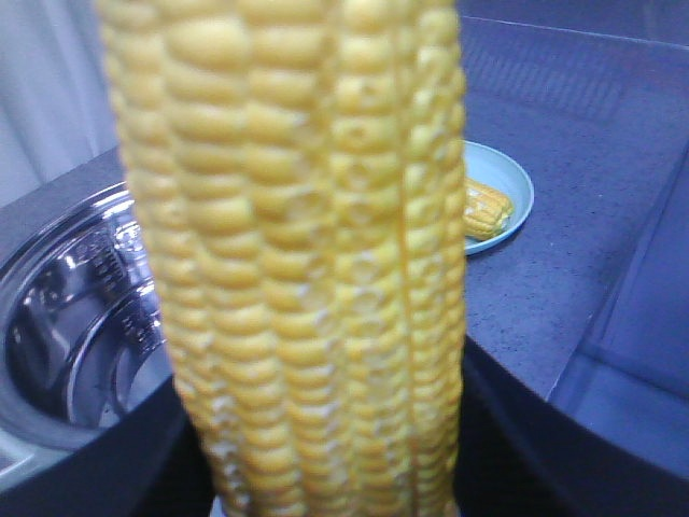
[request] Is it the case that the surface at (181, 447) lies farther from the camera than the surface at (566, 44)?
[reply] no
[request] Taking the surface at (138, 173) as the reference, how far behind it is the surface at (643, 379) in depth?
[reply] 44.1 inches
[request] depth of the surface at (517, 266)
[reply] 19.0 inches
